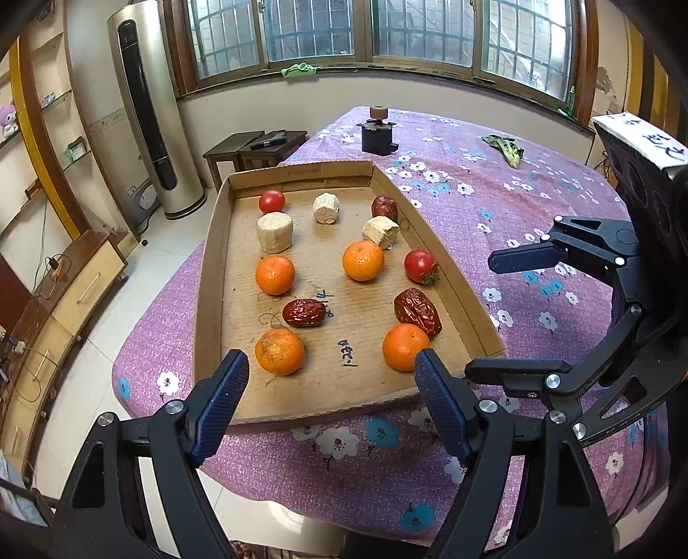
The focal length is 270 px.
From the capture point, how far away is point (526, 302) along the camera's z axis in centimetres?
21.7

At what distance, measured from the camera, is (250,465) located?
0.464 feet

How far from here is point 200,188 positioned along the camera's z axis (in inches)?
70.35

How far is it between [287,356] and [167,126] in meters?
1.891

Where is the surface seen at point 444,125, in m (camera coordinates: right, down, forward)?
(0.311, -0.430, 0.590)

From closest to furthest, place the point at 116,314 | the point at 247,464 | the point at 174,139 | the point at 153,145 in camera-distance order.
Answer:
the point at 247,464, the point at 116,314, the point at 153,145, the point at 174,139

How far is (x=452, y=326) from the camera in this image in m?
0.205

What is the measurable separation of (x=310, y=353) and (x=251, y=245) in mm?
139

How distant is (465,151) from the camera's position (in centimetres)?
47.1

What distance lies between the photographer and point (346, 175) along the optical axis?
13.42 inches

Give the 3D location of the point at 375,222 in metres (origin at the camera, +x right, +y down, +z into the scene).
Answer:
(0.043, -0.058, 0.250)

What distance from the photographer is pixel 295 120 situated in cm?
138.8

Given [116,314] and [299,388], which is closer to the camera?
[299,388]

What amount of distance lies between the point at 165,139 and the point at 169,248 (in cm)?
74.4

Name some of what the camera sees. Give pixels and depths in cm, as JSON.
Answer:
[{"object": "green leafy stalk", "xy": [508, 148], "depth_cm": 45.3}, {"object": "shallow cardboard tray", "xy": [213, 275], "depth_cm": 21.6}]

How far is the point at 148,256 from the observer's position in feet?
4.826

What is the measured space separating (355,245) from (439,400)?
16.0 cm

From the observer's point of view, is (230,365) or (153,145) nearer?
(230,365)
